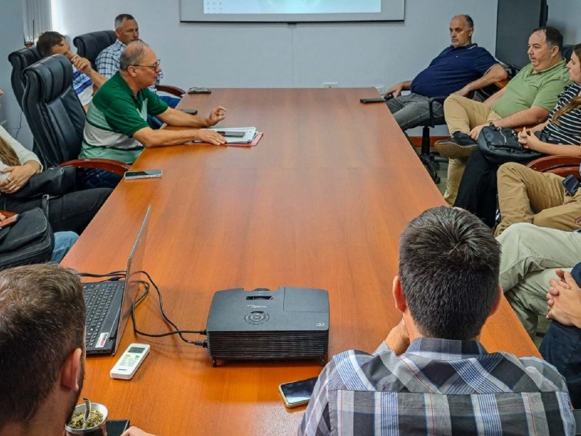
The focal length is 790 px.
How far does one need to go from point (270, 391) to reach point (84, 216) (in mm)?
2119

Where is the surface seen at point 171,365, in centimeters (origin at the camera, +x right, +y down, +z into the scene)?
(-26, 33, 176)

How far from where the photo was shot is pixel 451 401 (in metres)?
1.21

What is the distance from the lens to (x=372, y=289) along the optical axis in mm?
2110

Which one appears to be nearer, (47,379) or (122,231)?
(47,379)

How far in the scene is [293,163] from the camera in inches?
134

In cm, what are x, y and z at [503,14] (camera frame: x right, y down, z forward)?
(168, -160, 616)

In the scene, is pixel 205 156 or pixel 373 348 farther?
pixel 205 156

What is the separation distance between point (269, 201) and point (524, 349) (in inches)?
50.2

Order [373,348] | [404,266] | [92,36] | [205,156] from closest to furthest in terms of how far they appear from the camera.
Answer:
[404,266] → [373,348] → [205,156] → [92,36]

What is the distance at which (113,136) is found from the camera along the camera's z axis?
4.06 m

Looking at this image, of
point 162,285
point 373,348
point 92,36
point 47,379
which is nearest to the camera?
point 47,379

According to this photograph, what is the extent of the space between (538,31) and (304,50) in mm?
2679

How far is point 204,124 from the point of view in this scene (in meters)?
4.19

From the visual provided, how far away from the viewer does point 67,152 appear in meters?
4.07

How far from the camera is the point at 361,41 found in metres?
6.97

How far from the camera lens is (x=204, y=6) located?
694 cm

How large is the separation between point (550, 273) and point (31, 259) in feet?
6.03

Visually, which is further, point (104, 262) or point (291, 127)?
point (291, 127)

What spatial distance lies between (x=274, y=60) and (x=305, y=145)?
3491 millimetres

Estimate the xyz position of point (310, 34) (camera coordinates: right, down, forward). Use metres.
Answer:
(0.18, -1.62, 6.97)

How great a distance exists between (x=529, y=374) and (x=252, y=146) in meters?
2.55

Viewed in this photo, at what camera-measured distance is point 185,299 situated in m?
2.06
